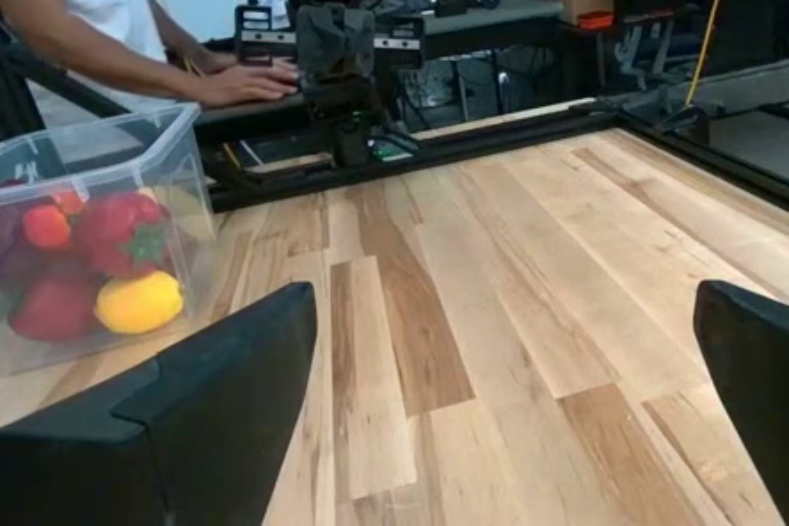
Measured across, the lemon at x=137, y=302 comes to 4.5 cm.
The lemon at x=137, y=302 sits 46.1 cm from the camera.
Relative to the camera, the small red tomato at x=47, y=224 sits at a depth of 40.8 cm.
